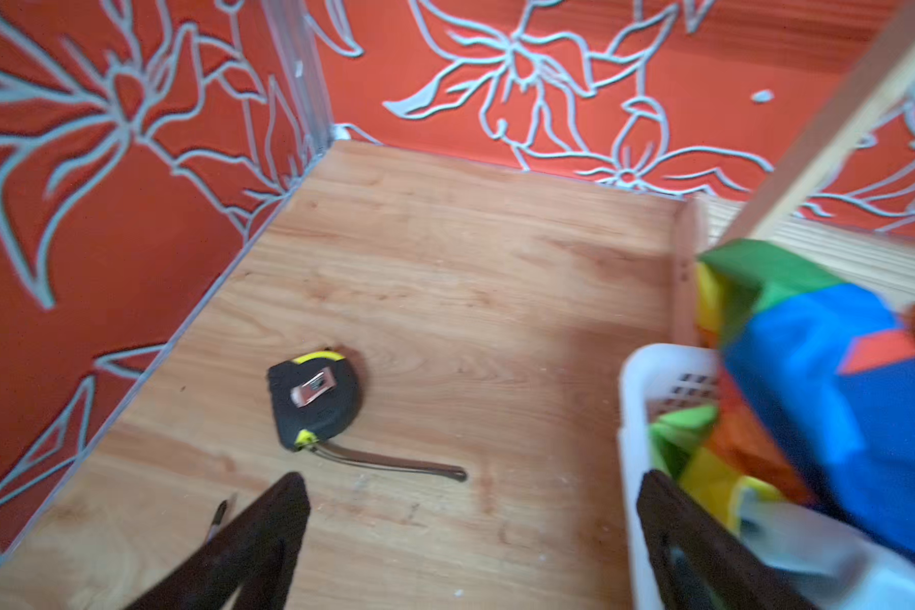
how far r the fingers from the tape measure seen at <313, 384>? about 231mm
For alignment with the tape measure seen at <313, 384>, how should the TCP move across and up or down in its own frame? 130mm left, then 103mm down
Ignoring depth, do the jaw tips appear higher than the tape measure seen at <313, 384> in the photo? no
